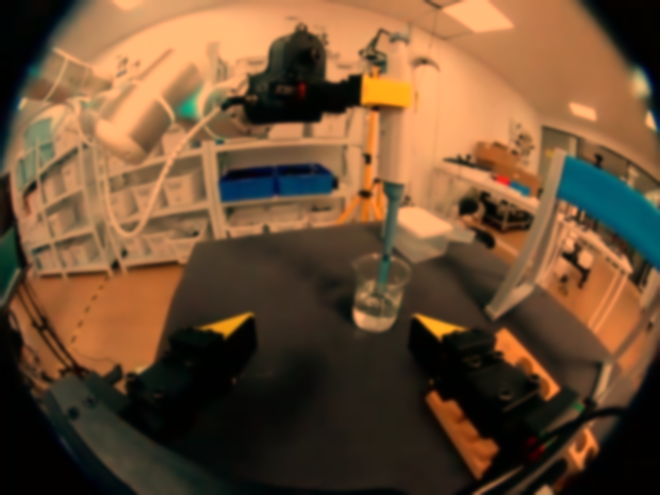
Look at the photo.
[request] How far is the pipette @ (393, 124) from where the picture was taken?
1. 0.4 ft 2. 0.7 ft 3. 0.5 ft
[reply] 3. 0.5 ft
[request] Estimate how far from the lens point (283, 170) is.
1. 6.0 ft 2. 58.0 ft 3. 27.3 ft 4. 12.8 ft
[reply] 1. 6.0 ft
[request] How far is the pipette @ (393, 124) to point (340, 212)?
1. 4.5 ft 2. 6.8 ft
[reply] 2. 6.8 ft
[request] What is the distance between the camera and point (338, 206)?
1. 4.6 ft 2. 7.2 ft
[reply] 2. 7.2 ft
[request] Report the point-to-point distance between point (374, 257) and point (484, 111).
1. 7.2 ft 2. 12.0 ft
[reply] 2. 12.0 ft
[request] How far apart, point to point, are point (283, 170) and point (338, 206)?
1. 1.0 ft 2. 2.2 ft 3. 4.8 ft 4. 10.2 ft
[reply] 2. 2.2 ft
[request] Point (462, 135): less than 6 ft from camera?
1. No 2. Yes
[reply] 1. No
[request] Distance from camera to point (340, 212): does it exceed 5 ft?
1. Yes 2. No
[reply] 1. Yes
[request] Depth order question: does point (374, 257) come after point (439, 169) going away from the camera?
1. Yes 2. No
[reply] 2. No
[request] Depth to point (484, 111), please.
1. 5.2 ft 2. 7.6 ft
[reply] 2. 7.6 ft
